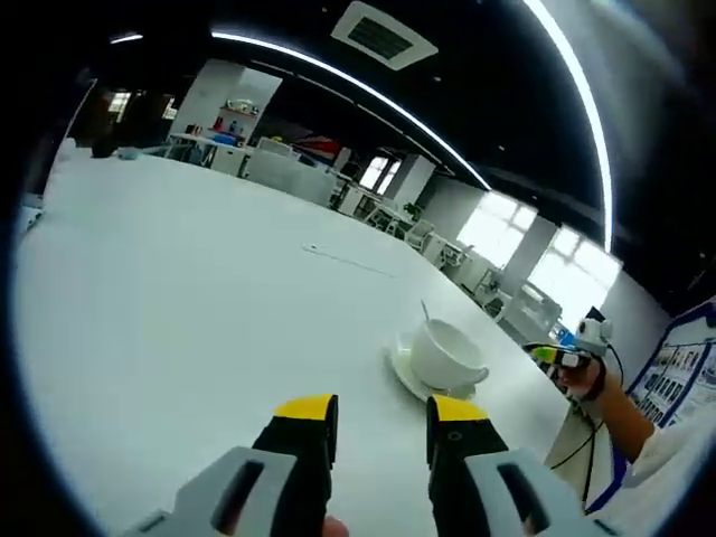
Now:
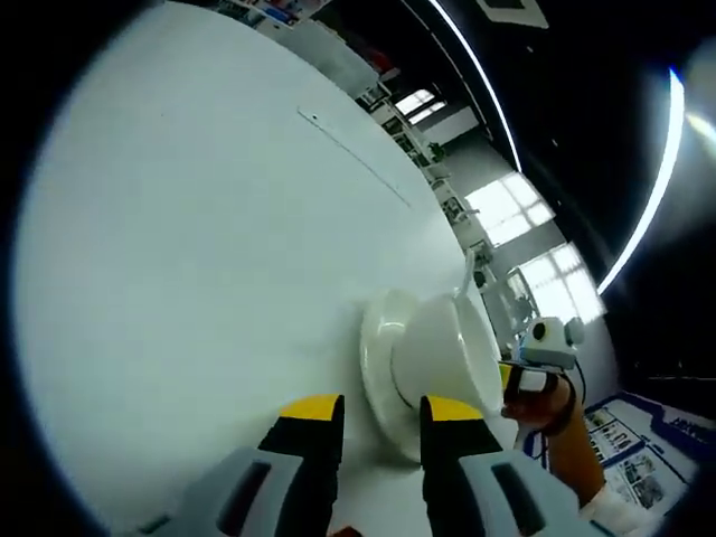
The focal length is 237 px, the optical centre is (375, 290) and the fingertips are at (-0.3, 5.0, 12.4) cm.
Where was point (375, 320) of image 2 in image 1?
[395, 350]
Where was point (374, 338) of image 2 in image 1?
[398, 358]
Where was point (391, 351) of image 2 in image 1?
[409, 362]
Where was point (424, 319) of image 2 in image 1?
[417, 340]
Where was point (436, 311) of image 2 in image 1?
[421, 333]
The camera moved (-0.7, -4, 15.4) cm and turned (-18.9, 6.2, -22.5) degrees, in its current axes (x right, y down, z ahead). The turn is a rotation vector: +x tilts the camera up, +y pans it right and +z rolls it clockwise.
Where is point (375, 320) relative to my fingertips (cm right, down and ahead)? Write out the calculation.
In image 1: (395, 350)
Lens distortion: too large to triangulate
Depth by eye ≈ 18.3 cm
Right of the camera = (x - centre x) · depth / focal length = (375 - 375) · 18.3 / 237 = 0.0 cm
Down from the camera = (y - centre y) · depth / focal length = (320 - 290) · 18.3 / 237 = 2.3 cm
From the fingertips = (right, down, depth) - fingertips = (0.0, 2.3, 18.3) - (-0.3, 5.0, 12.4) = (0.3, -2.7, 5.9) cm
Between the fingers? no
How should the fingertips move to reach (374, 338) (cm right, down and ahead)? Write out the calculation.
In image 1: (398, 358)
Lens distortion: too large to triangulate
Depth by eye ≈ 17.4 cm
Right of the camera = (x - centre x) · depth / focal length = (374 - 375) · 17.4 / 237 = -0.1 cm
Down from the camera = (y - centre y) · depth / focal length = (338 - 290) · 17.4 / 237 = 3.5 cm
From the fingertips = (right, down, depth) - fingertips = (-0.1, 3.5, 17.4) - (-0.3, 5.0, 12.4) = (0.2, -1.5, 5.0) cm
Between the fingers? no
